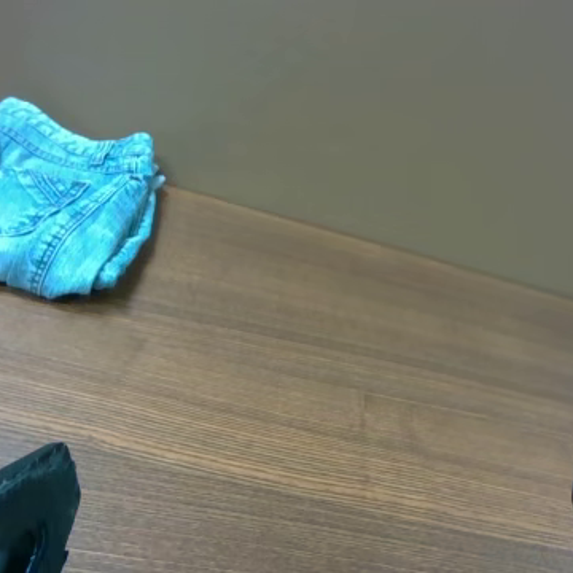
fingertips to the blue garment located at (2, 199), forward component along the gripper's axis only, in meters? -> 0.342 meters
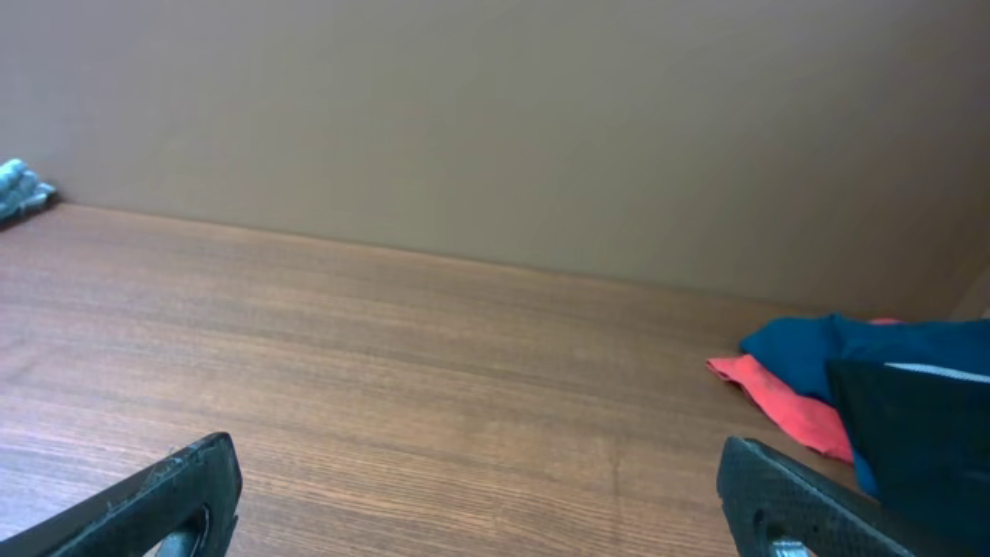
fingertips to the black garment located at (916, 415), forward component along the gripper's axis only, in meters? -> 0.210 meters
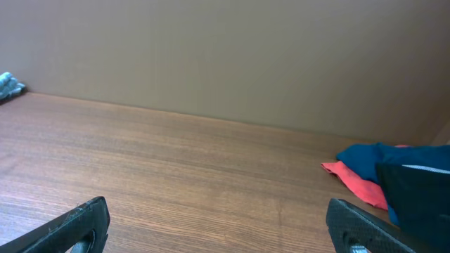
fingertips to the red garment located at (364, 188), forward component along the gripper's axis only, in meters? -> 0.253 meters
